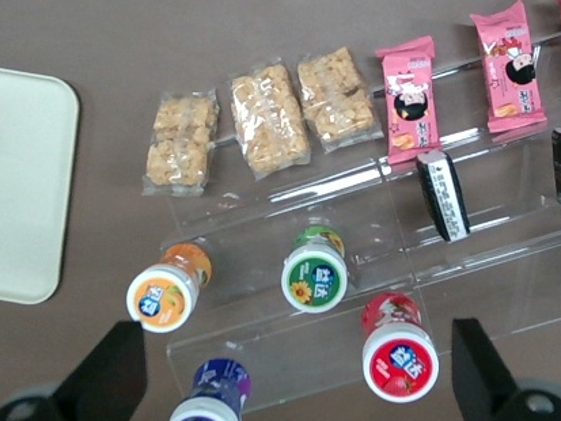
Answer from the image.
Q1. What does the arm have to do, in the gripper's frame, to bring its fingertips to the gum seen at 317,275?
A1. Left 0.7cm; down 9.0cm; forward 27.1cm

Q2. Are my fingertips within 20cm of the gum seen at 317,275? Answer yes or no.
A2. No

